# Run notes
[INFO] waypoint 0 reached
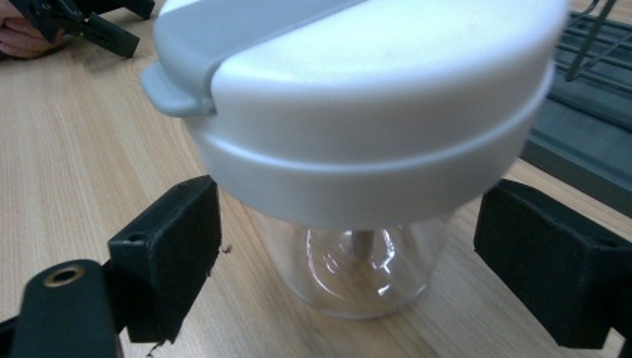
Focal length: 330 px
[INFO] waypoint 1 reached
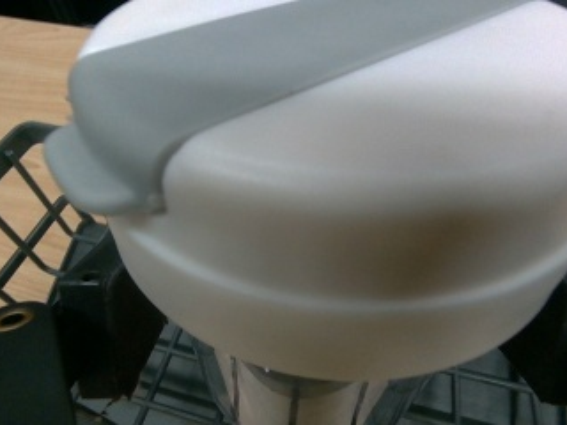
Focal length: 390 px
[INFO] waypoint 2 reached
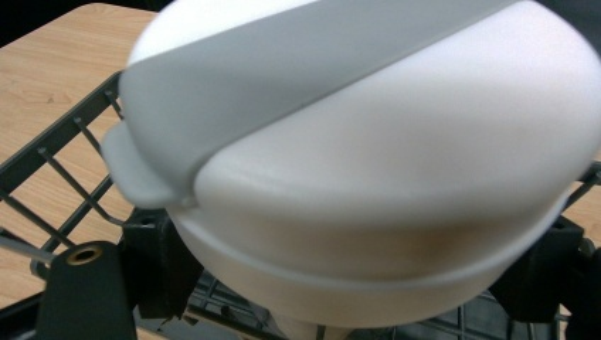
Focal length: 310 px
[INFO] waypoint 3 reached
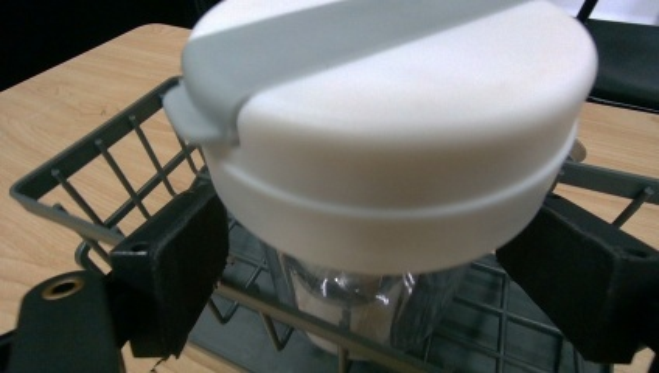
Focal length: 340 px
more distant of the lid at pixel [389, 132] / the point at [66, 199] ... The point at [66, 199].
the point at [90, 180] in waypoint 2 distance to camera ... 24 centimetres.
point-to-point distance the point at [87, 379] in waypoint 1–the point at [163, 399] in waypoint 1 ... 11 centimetres.
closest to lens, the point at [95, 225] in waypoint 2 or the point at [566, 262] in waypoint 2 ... The point at [566, 262] in waypoint 2.
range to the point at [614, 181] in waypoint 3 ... 12 centimetres.
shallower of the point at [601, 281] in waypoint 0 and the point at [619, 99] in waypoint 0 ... The point at [601, 281] in waypoint 0.
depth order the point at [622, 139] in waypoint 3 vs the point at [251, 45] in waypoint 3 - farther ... The point at [622, 139] in waypoint 3.
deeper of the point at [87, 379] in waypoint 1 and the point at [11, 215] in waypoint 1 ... The point at [11, 215] in waypoint 1.
